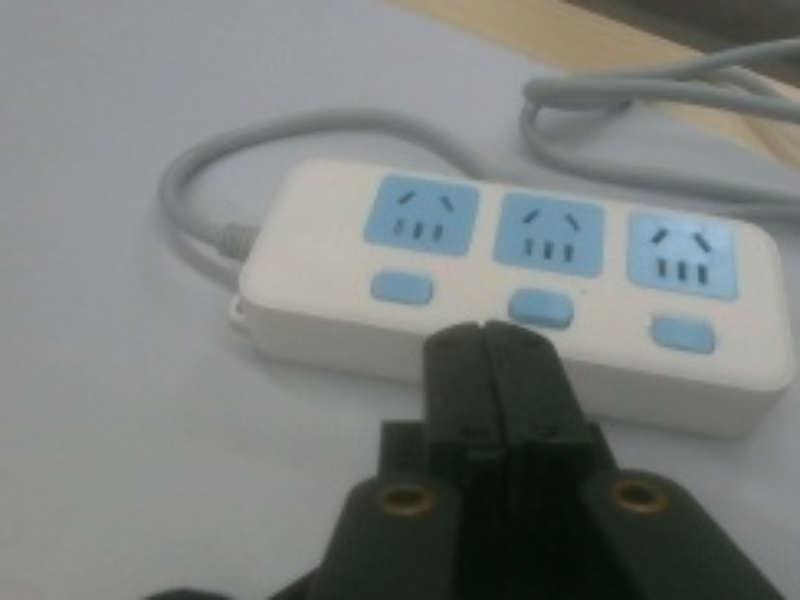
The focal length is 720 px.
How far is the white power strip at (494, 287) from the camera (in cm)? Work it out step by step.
Physical size: about 16.7 cm
Edges: (250, 244), (792, 340)
Size in pixels = sqrt((792 - 250)^2 + (340 - 244)^2) = 550 px
Depth = focal length * physical size / size in pixels = 720 * 16.7 / 550 = 21.9 cm
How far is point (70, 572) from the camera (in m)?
0.191
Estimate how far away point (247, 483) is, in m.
0.208
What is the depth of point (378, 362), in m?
0.222
